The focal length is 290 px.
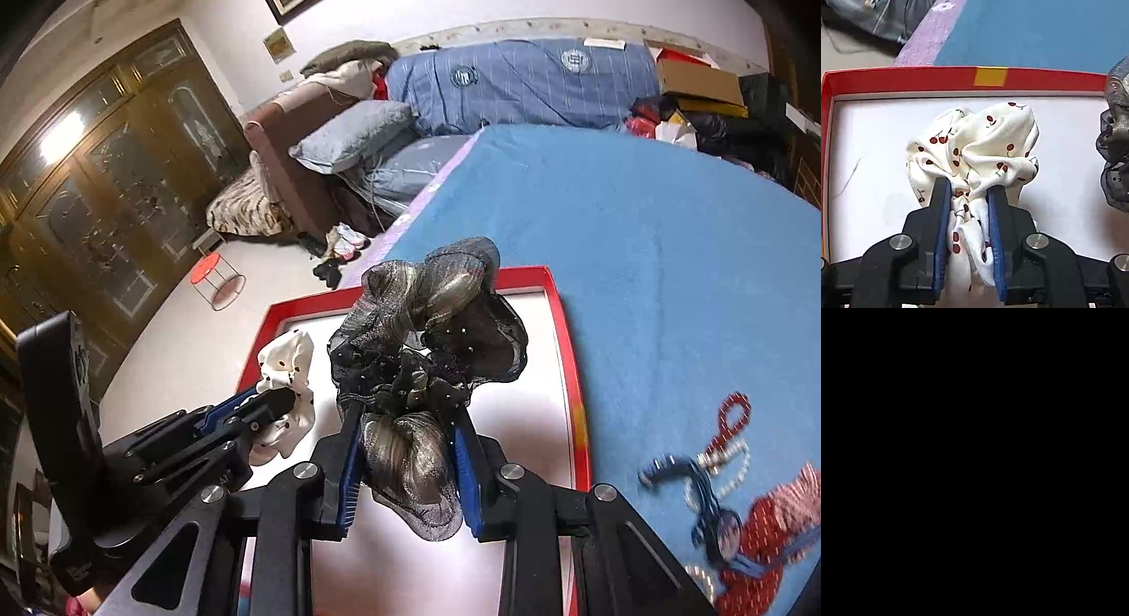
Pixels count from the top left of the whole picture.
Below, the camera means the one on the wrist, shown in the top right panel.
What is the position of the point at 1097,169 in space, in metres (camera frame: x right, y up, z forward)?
(0.099, -0.015, 0.220)

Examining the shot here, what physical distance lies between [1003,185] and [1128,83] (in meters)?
0.07

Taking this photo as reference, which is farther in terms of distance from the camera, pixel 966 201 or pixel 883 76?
pixel 883 76

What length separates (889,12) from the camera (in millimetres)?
1078

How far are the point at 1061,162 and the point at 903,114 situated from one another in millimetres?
123

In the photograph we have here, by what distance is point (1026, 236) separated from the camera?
84 mm

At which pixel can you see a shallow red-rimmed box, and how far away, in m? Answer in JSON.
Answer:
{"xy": [897, 75], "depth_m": 0.190}

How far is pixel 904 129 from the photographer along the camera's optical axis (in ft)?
0.64

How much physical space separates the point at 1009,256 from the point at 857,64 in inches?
53.39

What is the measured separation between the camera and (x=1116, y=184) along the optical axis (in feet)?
0.45

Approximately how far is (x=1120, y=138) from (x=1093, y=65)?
22.6 centimetres

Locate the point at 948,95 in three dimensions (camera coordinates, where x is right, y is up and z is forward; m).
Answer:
(-0.020, 0.044, 0.214)

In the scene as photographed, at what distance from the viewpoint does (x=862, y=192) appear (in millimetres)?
166

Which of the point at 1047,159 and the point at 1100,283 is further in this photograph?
the point at 1047,159

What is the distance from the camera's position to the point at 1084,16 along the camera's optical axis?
373 millimetres

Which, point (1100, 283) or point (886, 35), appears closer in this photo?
point (1100, 283)

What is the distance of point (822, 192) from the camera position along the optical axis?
14.9cm

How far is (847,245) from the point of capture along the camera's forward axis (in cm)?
14.8
